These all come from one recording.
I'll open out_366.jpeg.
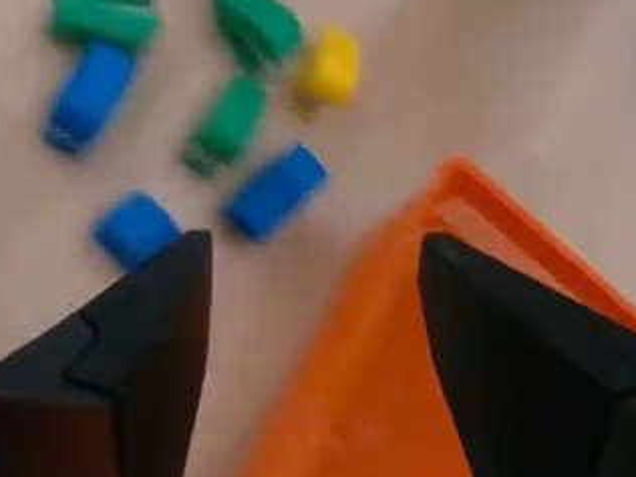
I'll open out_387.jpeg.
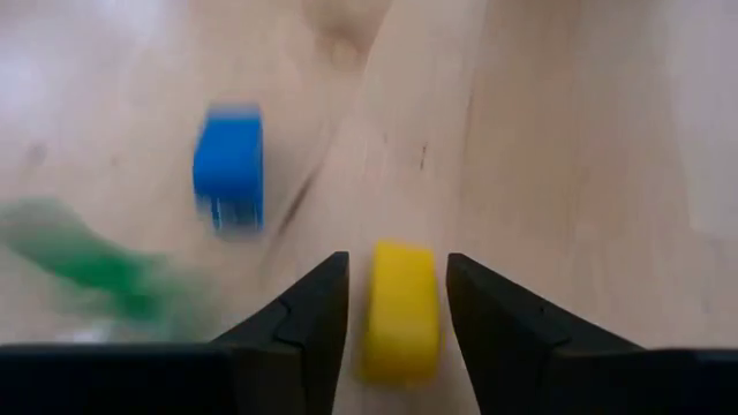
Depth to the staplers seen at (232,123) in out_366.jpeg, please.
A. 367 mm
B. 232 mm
B.
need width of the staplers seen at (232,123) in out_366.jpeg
18 mm
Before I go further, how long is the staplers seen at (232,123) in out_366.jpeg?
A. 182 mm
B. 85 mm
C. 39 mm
C.
